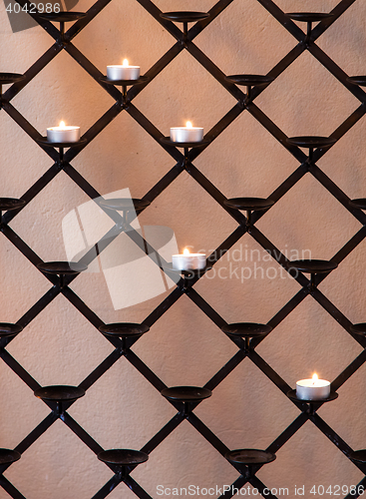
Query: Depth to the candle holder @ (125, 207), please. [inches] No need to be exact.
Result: 46 in
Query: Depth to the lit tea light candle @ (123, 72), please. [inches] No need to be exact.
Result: 44 in
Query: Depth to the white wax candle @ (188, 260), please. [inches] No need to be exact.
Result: 45 in
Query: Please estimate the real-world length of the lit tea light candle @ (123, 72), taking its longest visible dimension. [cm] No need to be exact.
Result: 4 cm
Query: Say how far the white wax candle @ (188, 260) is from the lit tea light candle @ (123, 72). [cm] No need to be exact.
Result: 23 cm
